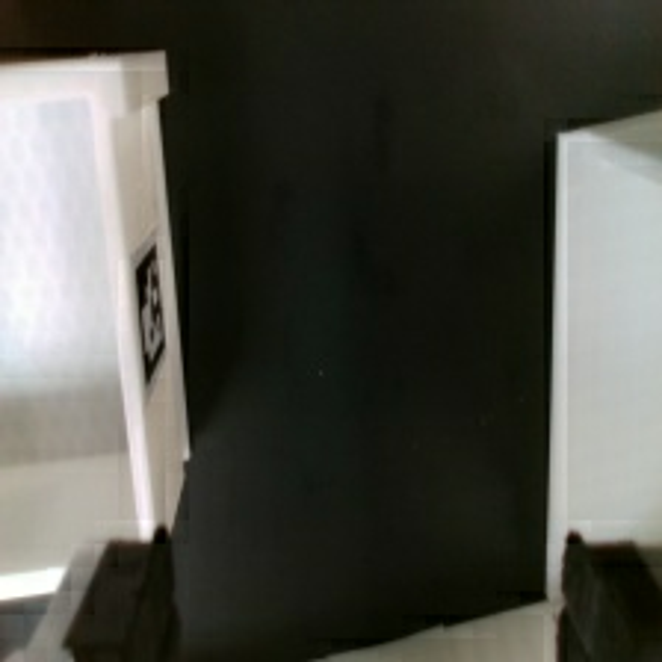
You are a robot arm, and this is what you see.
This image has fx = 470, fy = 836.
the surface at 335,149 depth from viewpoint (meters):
0.164
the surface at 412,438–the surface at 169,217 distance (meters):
0.103
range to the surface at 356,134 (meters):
0.164
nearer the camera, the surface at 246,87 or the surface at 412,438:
surface at 246,87
